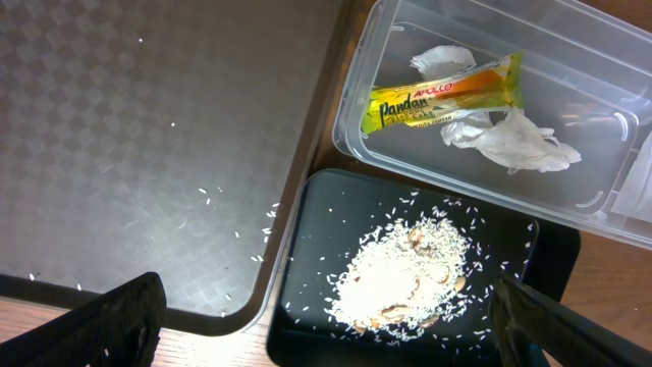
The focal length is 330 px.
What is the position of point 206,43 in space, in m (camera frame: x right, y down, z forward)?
(-0.097, -0.115, 0.274)

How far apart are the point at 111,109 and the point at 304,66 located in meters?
0.165

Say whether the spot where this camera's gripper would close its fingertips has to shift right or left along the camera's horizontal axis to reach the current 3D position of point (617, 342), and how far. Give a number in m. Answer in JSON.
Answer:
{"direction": "right", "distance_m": 0.054}

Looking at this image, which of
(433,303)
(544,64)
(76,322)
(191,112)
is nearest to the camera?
(76,322)

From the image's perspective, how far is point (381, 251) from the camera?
1.067ft

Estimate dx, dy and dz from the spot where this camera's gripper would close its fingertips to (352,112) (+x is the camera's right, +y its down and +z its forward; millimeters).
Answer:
(19, -78, 110)

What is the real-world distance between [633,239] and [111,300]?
0.358m

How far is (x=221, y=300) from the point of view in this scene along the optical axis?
31.6 centimetres

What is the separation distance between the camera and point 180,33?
270mm

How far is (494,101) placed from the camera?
26.8cm

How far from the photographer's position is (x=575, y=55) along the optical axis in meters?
0.267

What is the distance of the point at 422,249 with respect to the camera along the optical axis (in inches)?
13.02

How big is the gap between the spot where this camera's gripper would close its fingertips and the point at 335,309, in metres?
0.254

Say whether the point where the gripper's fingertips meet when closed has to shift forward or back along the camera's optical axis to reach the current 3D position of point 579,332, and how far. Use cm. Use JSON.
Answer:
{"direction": "back", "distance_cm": 3.1}

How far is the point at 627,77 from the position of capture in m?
0.280

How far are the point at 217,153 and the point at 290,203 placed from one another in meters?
0.079

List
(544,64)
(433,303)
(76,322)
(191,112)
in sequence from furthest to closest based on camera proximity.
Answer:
(433,303), (544,64), (191,112), (76,322)

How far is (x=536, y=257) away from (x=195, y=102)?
372 millimetres

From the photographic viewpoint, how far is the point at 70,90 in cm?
26.7

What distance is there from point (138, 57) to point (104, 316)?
260 millimetres

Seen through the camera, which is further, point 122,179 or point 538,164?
point 538,164

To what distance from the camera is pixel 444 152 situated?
0.315 meters

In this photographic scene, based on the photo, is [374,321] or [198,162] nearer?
[198,162]

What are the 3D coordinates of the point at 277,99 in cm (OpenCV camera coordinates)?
(-4.0, -7.2, 28.8)

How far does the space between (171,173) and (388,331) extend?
26.4cm

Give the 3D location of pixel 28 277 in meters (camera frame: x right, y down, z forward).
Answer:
(-0.261, 0.085, 0.289)
